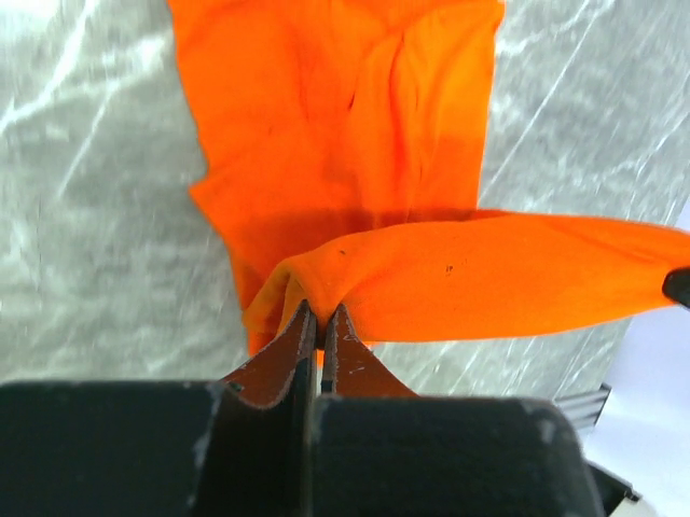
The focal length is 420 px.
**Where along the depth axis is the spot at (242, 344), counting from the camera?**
27.8 cm.

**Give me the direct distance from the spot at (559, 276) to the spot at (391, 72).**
15.8 cm.

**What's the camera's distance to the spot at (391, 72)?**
25.9 cm.

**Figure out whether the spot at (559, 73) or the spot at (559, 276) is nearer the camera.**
The spot at (559, 276).

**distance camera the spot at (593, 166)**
43.4 cm.

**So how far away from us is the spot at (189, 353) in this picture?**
26.0 cm.

